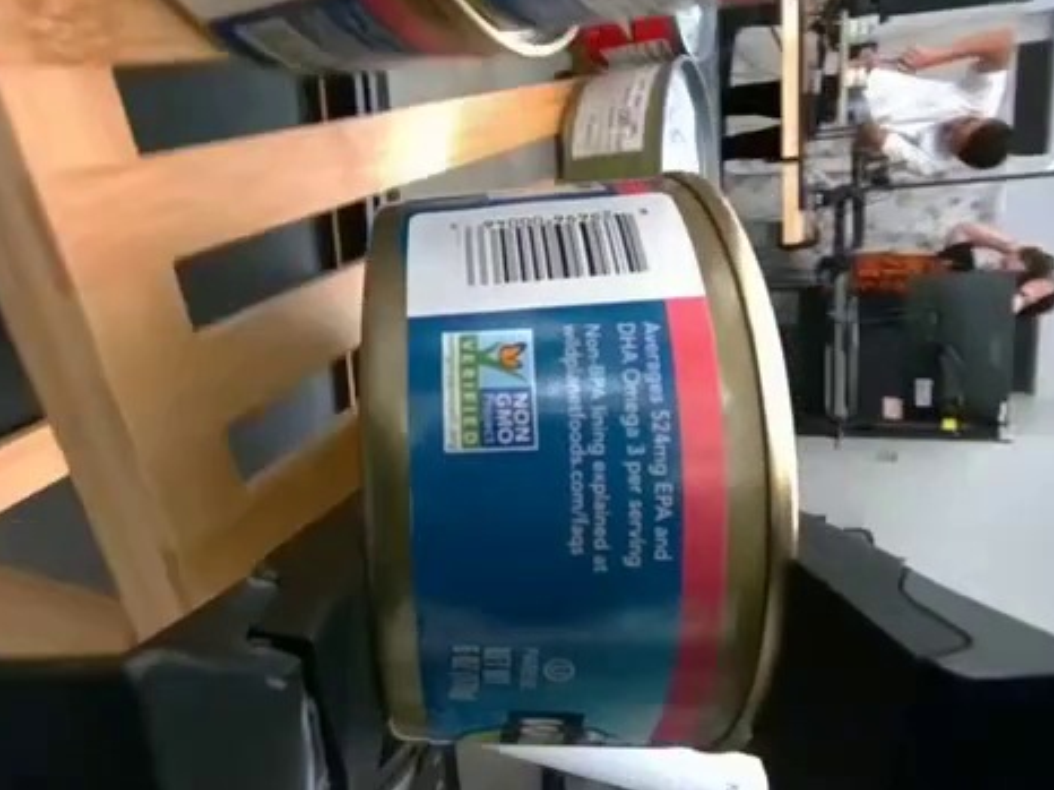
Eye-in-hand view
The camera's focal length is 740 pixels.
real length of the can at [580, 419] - 0.07 meters
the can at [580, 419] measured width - 0.05 meters
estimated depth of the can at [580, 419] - 0.08 meters
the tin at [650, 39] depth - 0.23 meters
